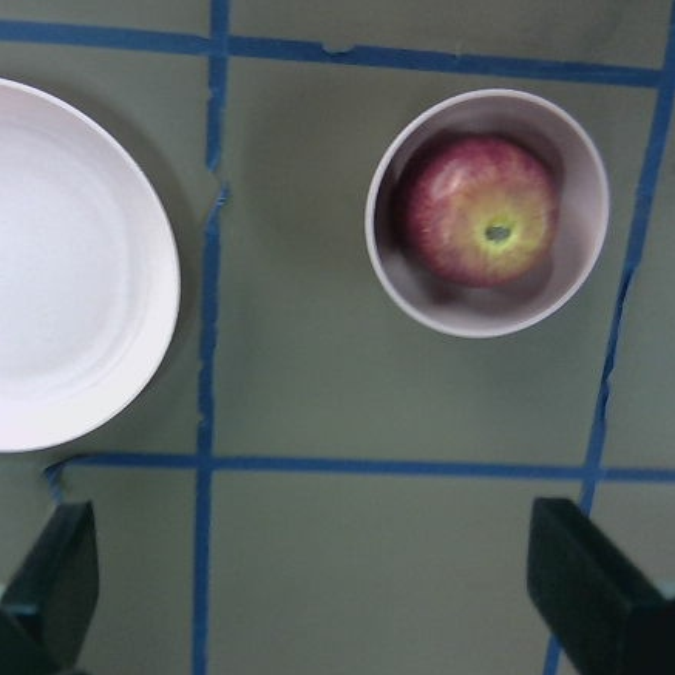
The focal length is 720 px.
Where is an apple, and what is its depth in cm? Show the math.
Pixel: (478, 206)
Edges: (397, 210), (556, 210)
Size in the image = 556 - 397 = 159 px
Physical size ~ 7.4 cm
Distance = focal length * physical size / size in the image = 720 * 7.4 / 159 = 33.5 cm
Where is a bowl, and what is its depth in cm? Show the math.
Pixel: (518, 116)
Edges: (396, 303), (576, 123)
Size in the image = sqrt((576 - 396)**2 + (303 - 123)**2) = 255 px
Physical size ~ 12.1 cm
Distance = focal length * physical size / size in the image = 720 * 12.1 / 255 = 34.2 cm
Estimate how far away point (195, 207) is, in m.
0.39
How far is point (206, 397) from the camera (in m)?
0.42
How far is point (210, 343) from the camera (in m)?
0.42
